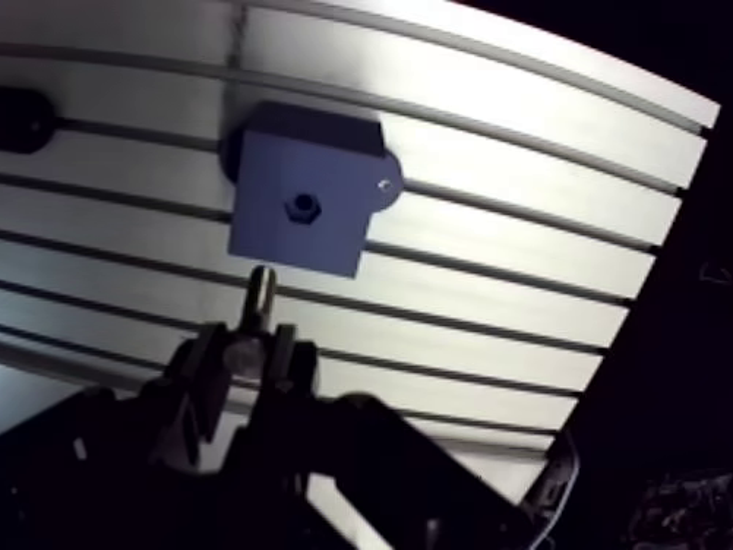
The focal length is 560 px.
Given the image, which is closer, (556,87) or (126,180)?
(556,87)

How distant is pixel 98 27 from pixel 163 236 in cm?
15.6

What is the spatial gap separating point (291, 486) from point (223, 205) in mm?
300

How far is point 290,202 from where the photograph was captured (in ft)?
0.992

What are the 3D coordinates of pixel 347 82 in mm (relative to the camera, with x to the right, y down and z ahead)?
(-11, -118, 330)

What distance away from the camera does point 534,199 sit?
372mm

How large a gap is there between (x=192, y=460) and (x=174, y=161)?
267 mm

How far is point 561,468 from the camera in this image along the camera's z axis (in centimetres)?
50.6

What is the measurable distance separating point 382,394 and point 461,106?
0.799 feet

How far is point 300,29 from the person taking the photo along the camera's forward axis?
313 millimetres

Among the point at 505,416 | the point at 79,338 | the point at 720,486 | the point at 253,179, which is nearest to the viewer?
the point at 253,179

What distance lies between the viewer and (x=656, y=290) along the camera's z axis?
5.106 ft

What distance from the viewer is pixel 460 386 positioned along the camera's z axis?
459mm

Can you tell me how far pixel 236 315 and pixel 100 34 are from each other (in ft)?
0.750

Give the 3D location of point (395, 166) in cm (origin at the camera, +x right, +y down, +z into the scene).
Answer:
(1.9, -6.9, 35.2)

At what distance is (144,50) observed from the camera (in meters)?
0.314

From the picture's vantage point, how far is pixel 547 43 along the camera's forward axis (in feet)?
1.040

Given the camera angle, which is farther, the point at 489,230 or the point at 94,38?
the point at 489,230

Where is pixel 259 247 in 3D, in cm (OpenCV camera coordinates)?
(-5.9, -1.5, 31.0)

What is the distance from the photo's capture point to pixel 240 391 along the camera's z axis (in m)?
0.456

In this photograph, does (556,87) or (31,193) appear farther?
(31,193)

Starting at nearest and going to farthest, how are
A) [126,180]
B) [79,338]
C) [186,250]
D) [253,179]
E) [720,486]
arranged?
[253,179] → [126,180] → [186,250] → [79,338] → [720,486]

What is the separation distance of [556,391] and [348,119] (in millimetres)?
299
